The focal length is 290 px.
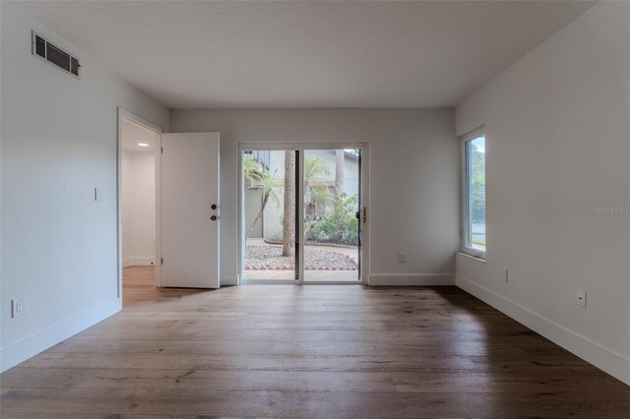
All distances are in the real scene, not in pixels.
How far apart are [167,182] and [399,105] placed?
121 inches

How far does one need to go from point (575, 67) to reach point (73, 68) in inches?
147

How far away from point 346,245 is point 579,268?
93.7 inches

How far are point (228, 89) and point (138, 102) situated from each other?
1011mm

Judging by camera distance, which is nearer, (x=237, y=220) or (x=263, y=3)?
(x=263, y=3)

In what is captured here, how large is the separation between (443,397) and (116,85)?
3.64 metres

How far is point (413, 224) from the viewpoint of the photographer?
3.76 metres

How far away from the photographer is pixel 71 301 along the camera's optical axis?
7.51 feet

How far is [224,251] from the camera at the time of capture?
380 cm

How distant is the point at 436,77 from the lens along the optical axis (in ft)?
9.30

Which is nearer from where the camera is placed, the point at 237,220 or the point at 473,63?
the point at 473,63

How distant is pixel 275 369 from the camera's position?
5.97 feet

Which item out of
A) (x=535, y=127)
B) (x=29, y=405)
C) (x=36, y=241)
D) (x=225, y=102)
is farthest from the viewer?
(x=225, y=102)

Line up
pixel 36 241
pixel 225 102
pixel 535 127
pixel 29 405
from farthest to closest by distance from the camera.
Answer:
pixel 225 102 → pixel 535 127 → pixel 36 241 → pixel 29 405

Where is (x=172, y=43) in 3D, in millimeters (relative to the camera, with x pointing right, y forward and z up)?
(-1097, 2236, 1280)

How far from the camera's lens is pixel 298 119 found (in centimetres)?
375

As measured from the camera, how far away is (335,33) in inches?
82.5

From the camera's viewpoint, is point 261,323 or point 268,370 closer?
point 268,370

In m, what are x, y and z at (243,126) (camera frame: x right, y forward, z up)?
(-0.93, 3.77, 1.08)

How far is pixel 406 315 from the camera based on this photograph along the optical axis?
271 cm

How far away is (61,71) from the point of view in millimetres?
2211

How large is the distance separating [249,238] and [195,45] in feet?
7.76

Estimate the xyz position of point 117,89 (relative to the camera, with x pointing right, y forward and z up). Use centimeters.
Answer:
(-192, 282, 117)
